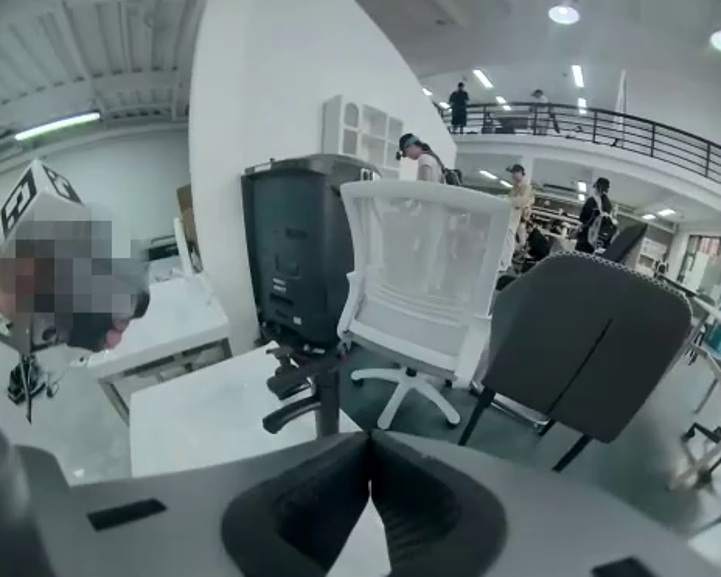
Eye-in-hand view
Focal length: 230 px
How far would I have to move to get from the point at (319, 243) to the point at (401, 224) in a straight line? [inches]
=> 22.0 inches.
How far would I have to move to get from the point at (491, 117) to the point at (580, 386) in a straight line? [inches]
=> 245.1 inches.
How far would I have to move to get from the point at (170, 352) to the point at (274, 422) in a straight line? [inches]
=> 22.4 inches.
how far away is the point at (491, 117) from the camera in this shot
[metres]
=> 4.333 metres.
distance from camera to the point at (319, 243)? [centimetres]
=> 105.6 centimetres.
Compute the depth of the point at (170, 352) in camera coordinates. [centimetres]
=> 58.6 centimetres.
